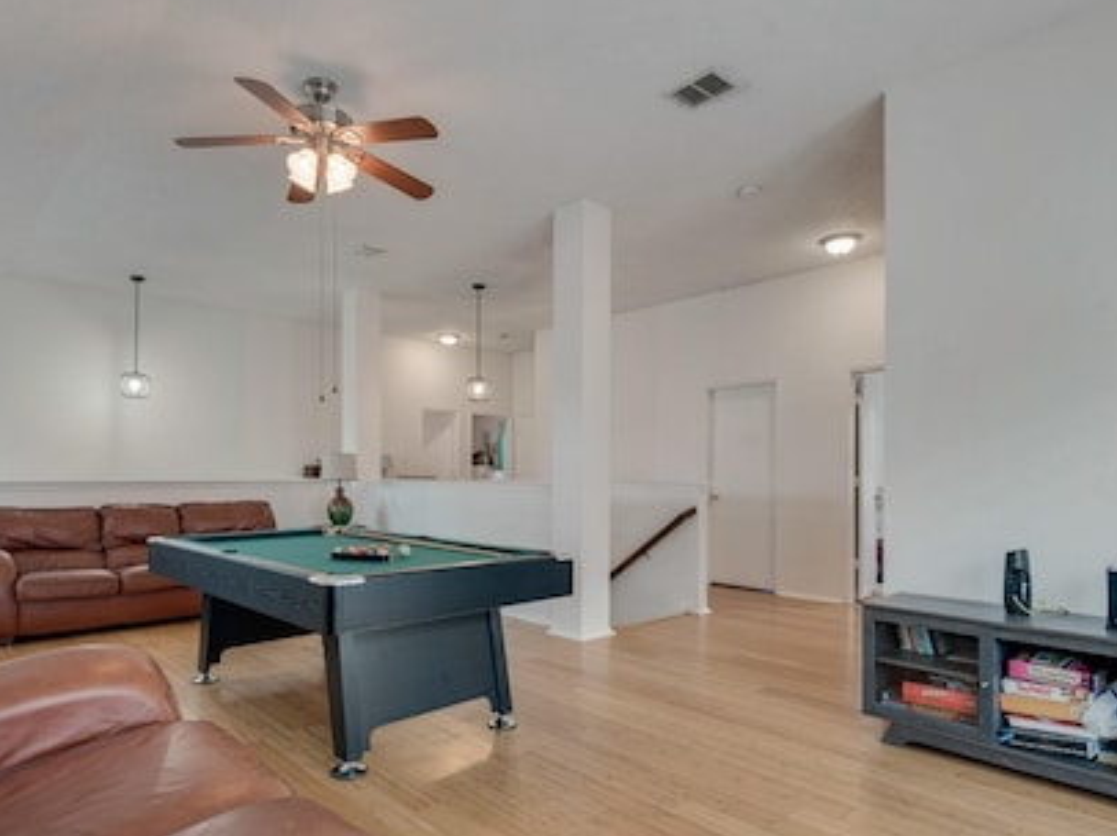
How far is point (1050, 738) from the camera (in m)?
2.637
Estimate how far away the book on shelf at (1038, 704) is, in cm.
266.0
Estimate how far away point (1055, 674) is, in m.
2.680
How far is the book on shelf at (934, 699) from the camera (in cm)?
289.5
